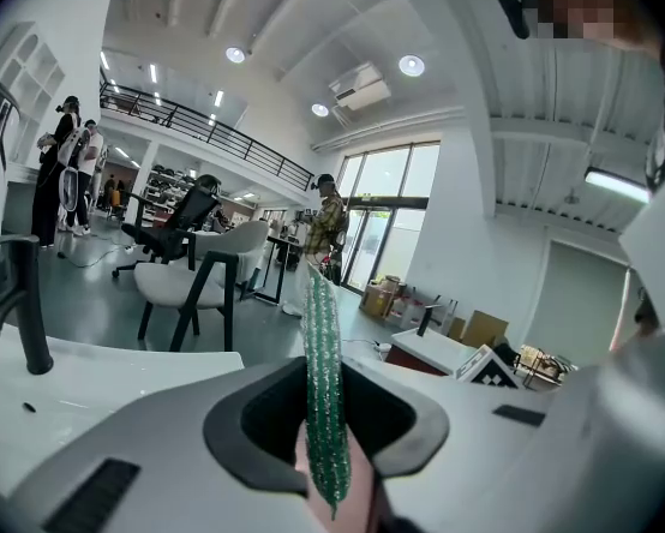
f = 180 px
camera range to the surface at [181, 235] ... 0.7 metres.
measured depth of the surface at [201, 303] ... 0.5 metres.
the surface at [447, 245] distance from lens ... 3.1 metres.
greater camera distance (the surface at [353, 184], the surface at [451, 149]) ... The surface at [353, 184].
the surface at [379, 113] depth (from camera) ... 4.2 metres.
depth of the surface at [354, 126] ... 4.8 metres.
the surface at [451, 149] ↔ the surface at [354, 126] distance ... 3.1 metres.
